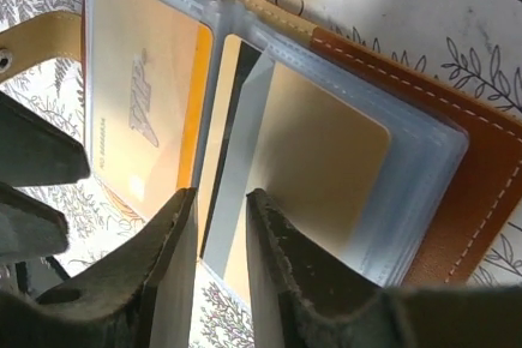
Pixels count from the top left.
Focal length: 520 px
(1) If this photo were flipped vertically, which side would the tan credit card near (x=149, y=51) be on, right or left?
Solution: left
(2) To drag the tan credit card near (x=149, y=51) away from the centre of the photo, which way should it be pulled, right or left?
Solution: left
